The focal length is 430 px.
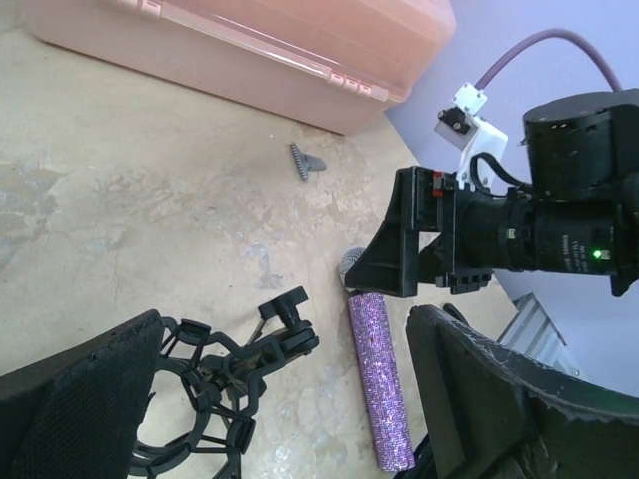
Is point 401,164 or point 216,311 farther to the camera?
point 401,164

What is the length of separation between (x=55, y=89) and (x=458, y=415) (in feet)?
1.564

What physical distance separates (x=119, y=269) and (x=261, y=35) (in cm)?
26.9

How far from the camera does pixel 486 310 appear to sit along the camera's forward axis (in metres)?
0.636

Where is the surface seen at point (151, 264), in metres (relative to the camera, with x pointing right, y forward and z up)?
(-0.160, 0.405, -0.024)

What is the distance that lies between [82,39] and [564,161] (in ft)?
1.476

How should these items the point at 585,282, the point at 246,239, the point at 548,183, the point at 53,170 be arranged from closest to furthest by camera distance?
the point at 548,183
the point at 53,170
the point at 246,239
the point at 585,282

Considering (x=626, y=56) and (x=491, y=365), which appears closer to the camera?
(x=491, y=365)

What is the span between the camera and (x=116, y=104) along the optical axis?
0.451 metres

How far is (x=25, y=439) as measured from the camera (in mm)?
72

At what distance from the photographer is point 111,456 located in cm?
10.3

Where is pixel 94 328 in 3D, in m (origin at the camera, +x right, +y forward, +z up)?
(-0.191, 0.359, -0.075)

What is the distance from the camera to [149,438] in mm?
349

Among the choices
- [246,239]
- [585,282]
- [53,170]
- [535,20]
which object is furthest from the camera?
[585,282]

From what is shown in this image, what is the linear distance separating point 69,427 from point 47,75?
453 mm

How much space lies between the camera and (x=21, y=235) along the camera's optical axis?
1.172ft

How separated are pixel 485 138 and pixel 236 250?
0.871 ft

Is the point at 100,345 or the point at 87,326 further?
the point at 87,326

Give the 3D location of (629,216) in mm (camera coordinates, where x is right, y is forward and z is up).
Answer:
(190, 263, 14)

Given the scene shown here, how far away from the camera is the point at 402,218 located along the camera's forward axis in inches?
13.10

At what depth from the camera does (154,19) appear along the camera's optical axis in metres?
0.400

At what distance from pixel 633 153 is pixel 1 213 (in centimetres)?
46.3

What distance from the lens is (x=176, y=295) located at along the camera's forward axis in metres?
0.407
